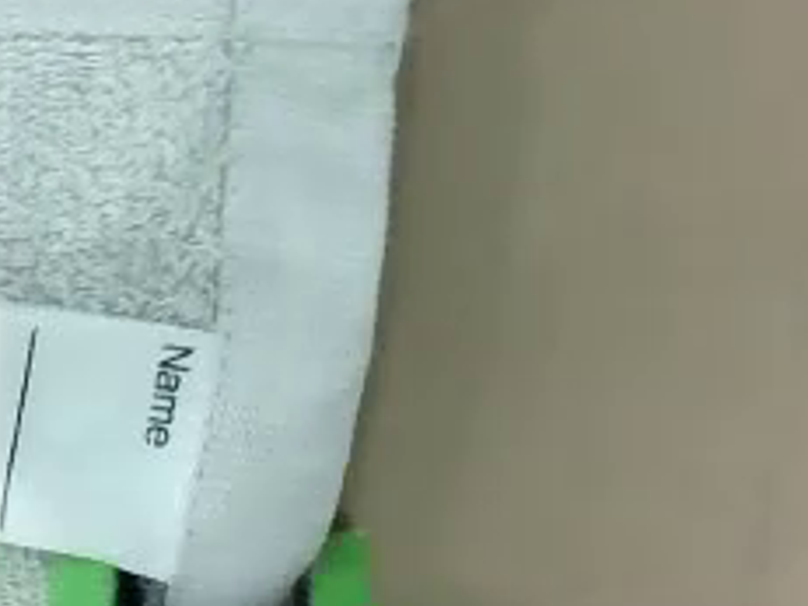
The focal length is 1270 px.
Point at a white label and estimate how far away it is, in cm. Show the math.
Location: (85, 436)
Endpoints: (69, 553), (105, 317)
Span in the image = √((105 - 69)² + (553 - 317)²) = 239 px
Real span ≈ 2.8 cm
Depth = focal length × real span / span in the image = 1270 × 2.8 / 239 = 14.9 cm
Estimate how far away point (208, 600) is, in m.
0.14
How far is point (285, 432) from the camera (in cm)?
13.7
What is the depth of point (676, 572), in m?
0.15
